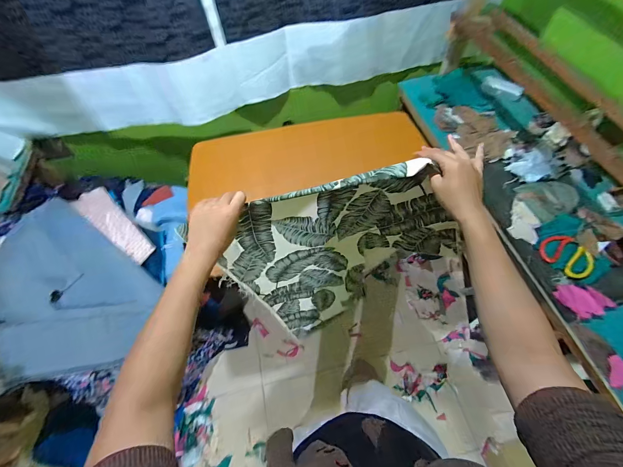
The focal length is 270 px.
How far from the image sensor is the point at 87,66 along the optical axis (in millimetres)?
875

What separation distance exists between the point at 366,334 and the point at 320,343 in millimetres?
207

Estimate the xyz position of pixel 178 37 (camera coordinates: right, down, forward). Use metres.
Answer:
(-0.402, -0.592, 0.815)

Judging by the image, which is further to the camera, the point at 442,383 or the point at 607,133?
the point at 442,383

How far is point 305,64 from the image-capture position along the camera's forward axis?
1033mm

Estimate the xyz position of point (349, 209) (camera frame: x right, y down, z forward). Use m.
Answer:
(0.075, -0.047, 0.532)

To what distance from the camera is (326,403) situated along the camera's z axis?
3.628 ft

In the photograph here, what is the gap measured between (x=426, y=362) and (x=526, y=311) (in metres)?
0.977

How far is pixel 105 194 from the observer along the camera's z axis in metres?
0.870

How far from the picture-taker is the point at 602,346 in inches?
25.44

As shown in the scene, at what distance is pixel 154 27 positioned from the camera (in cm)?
77.7

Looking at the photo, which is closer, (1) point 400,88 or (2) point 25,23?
(2) point 25,23

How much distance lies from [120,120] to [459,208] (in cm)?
120.7

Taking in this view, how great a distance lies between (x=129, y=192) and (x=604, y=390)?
1419 mm

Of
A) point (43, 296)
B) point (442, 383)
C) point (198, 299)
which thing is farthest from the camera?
point (442, 383)

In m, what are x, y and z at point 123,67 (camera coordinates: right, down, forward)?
(-0.619, -0.549, 0.892)

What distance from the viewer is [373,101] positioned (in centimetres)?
122.6

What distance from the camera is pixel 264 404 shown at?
3.656ft

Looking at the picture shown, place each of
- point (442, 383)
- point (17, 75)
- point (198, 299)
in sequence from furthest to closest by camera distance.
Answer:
point (442, 383) → point (17, 75) → point (198, 299)

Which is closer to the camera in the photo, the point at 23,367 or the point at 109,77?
the point at 23,367

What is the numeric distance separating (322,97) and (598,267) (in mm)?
1117

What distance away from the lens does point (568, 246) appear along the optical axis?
73.8 cm

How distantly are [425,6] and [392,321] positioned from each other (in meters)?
1.278
